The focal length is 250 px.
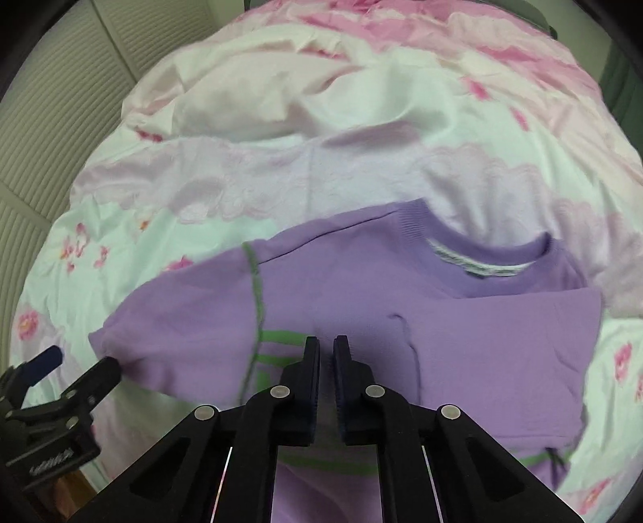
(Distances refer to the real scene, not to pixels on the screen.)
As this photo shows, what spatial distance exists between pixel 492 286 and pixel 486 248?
3.3 cm

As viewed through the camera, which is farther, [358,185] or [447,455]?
[358,185]

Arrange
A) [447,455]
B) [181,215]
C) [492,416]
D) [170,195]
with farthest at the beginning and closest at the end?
[170,195], [181,215], [492,416], [447,455]

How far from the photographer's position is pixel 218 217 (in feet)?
0.67

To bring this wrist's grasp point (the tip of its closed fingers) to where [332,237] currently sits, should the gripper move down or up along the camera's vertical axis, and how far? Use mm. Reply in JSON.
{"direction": "up", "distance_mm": 67}

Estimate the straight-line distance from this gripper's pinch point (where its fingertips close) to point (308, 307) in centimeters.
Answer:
5.9

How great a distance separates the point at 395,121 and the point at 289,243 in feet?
0.45

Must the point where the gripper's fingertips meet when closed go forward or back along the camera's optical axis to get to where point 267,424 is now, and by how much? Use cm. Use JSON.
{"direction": "back", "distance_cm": 6.6}

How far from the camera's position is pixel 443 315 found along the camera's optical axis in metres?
0.17

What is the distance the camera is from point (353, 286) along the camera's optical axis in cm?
18.5

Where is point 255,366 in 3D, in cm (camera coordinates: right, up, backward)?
(-5.0, -6.4, -16.6)

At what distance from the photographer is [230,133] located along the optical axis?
251 millimetres

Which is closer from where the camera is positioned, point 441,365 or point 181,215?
point 441,365

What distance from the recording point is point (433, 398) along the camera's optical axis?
0.15 meters

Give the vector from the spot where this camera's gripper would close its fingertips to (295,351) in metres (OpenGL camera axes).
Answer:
(-0.022, -0.017, -0.040)

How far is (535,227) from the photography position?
0.522ft

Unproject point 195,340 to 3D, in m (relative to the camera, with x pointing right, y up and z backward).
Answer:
(-0.105, -0.052, -0.177)

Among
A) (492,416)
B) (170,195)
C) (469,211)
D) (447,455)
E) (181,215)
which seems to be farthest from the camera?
(170,195)

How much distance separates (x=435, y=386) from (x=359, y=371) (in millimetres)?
92

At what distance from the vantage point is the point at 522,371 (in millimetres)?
144

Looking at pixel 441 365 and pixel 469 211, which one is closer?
pixel 441 365

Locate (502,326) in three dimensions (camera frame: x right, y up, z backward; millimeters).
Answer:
(145, -40, -161)

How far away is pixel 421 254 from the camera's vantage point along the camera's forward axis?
0.605ft

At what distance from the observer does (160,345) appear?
0.583 ft

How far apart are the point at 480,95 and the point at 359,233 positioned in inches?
7.54

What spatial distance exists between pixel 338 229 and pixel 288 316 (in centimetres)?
7.7
